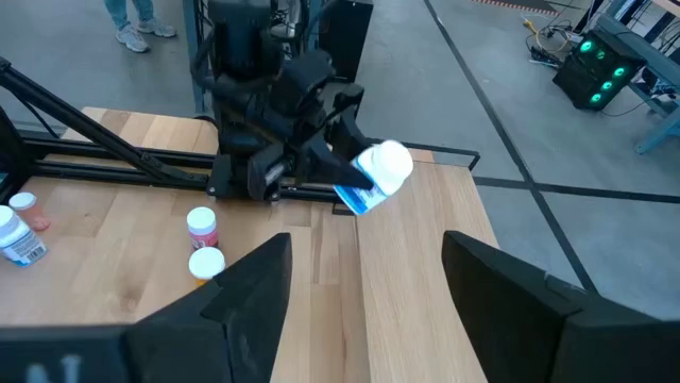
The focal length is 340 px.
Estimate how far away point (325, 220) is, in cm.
61.8
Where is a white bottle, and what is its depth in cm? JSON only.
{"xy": [384, 161], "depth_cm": 32.9}
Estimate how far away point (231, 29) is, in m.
0.32
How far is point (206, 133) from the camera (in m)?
0.71
